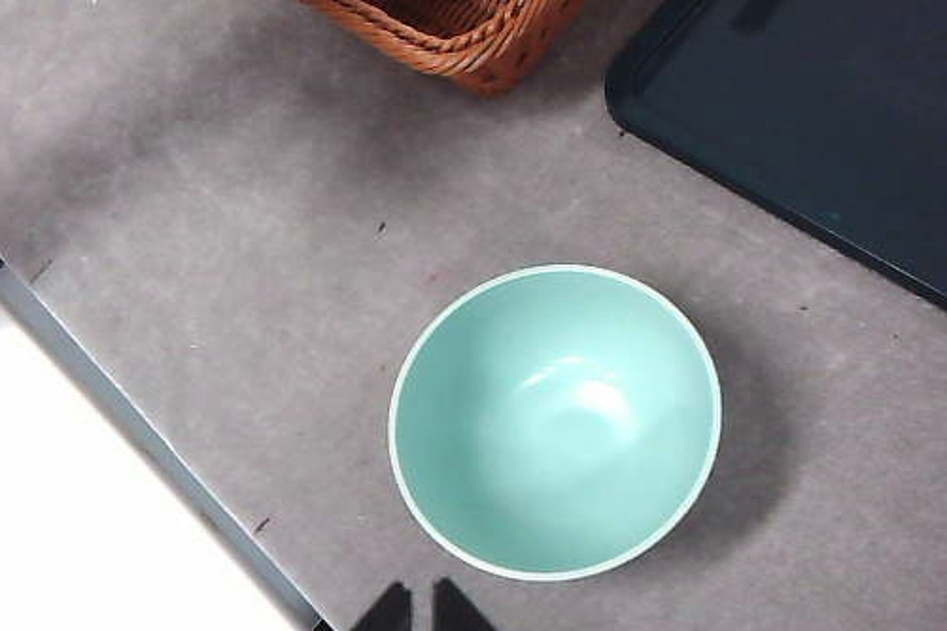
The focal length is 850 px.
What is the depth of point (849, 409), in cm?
32.5
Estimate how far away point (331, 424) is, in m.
0.397
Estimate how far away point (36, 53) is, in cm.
56.6
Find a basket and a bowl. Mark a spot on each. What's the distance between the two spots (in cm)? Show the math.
Basket: at (484, 34), depth ≈ 36.6 cm
Bowl: at (556, 407), depth ≈ 36.3 cm
Difference in the image plane ≈ 16.2 cm
Depth difference = 36.6 − 36.3 = 0.3 cm
Distance = √(difference in the image plane² + depth difference²) = √(16.2² + 0.3²) = 16.2 cm
